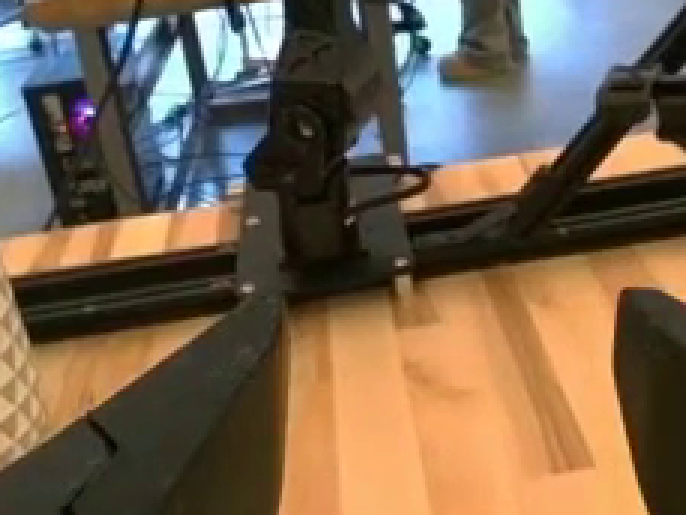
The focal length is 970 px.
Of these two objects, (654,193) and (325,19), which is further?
(654,193)

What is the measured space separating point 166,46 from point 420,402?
8.067ft

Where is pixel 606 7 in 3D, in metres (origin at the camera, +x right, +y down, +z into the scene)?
(1.080, -1.024, 3.876)

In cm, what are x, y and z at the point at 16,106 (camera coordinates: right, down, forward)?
(-118.7, -55.3, 351.3)

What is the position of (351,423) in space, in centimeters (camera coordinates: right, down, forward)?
(0.5, 9.4, 56.5)

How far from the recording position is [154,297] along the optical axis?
0.69 meters

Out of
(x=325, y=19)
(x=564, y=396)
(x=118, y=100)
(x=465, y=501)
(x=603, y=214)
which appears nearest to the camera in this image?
(x=465, y=501)

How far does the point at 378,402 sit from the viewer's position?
578 mm

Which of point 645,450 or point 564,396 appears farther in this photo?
point 564,396

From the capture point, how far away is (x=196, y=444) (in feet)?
0.24

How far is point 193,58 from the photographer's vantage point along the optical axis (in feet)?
9.45

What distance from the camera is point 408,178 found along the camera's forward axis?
0.79 meters

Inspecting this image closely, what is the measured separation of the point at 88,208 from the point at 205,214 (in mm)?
1758

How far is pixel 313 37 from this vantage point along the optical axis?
61.3cm

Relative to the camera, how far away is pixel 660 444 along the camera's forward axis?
0.09 meters

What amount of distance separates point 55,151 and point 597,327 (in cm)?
210.8

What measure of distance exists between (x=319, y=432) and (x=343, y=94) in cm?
21.3

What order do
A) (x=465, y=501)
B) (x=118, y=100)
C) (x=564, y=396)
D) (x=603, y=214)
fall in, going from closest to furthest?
(x=465, y=501) < (x=564, y=396) < (x=603, y=214) < (x=118, y=100)

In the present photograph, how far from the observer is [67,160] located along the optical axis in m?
2.48

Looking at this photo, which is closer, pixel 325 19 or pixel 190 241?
pixel 325 19

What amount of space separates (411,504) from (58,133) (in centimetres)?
214.3

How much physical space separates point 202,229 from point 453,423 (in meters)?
0.33

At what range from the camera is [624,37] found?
3.50m
